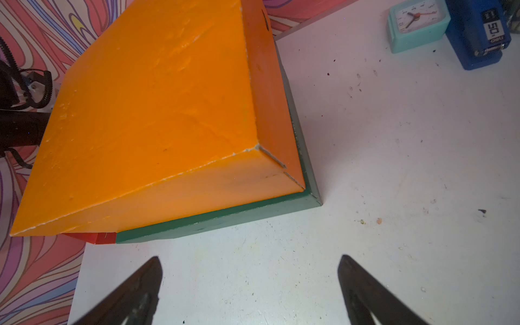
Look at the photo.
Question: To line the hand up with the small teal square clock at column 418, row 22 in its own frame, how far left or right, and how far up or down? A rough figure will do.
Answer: 0.25 meters to the right, then 0.14 meters up

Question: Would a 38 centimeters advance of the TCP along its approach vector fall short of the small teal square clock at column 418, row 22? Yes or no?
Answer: no

